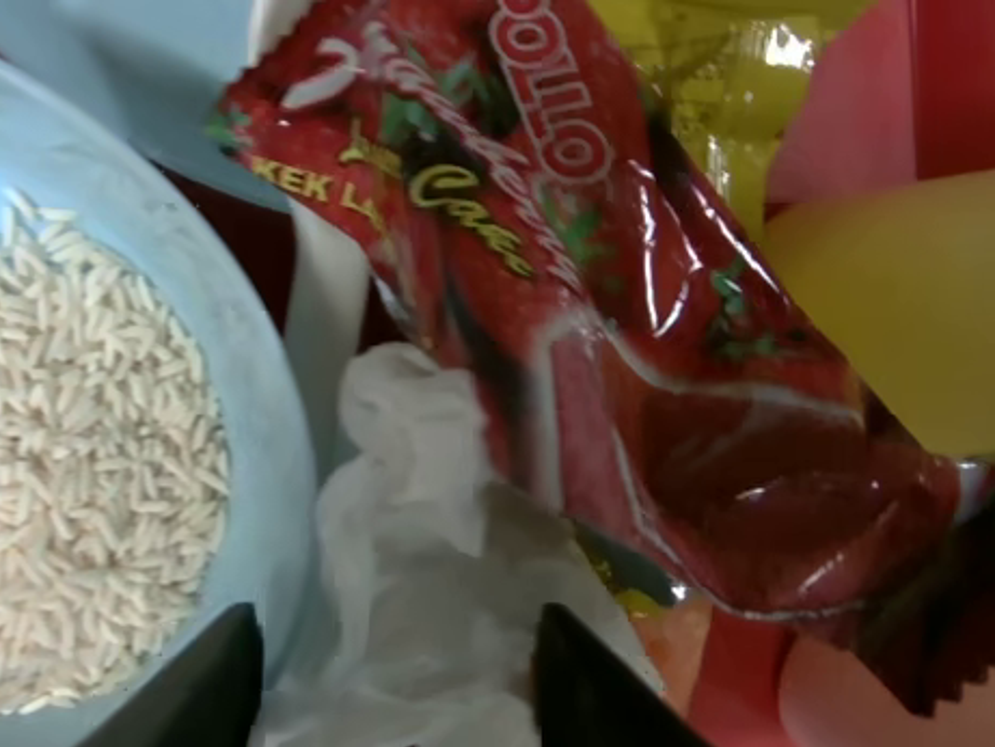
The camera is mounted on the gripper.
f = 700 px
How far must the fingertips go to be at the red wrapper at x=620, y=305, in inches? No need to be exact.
2 inches.
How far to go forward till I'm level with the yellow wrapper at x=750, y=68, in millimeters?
42 millimeters.
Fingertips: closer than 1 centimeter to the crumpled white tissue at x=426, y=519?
Nope.
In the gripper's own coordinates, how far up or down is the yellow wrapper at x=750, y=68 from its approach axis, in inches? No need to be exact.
Up 3 inches.
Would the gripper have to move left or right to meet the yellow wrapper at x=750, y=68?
Right.
